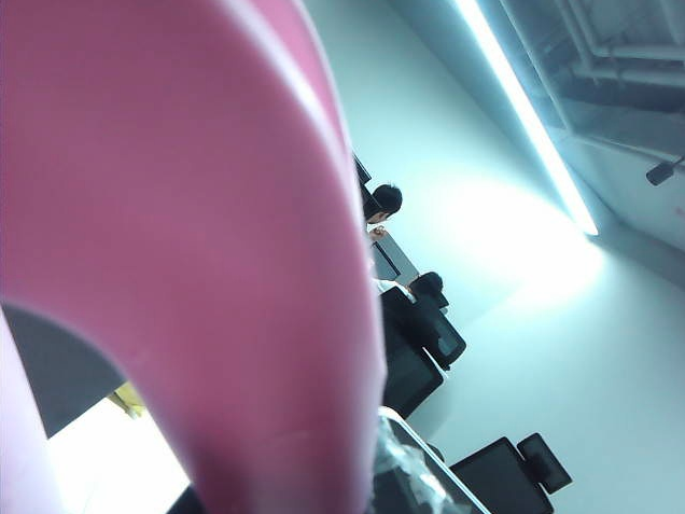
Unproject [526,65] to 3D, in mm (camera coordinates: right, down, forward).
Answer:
(1250, -1305, 3330)

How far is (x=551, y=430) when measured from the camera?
282.8cm

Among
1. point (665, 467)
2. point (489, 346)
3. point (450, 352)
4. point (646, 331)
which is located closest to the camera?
point (450, 352)

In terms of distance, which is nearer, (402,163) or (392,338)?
(392,338)

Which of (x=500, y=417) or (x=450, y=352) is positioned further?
(x=500, y=417)

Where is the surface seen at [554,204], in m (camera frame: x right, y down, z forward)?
(1.558, -0.389, 3.595)

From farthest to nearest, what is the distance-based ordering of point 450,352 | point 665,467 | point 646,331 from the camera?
1. point 646,331
2. point 665,467
3. point 450,352

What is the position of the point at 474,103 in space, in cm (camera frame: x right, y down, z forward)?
(97.8, -113.4, 362.4)

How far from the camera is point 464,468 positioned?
2.35 m

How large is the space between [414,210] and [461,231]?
38.0cm

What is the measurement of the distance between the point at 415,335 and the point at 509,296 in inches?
73.23

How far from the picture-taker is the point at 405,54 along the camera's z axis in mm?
3656

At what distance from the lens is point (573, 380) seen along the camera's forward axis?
9.703ft

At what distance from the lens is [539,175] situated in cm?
360.0

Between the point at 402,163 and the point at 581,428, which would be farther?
the point at 402,163

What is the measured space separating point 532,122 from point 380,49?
123.6cm

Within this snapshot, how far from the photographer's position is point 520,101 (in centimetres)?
332.1

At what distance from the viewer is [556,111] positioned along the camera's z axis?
3449mm

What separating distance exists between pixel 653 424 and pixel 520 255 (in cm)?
138.5

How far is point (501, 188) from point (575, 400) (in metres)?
1.55

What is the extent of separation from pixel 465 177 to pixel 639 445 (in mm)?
2003

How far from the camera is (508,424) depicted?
117.93 inches

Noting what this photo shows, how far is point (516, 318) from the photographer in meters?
3.45
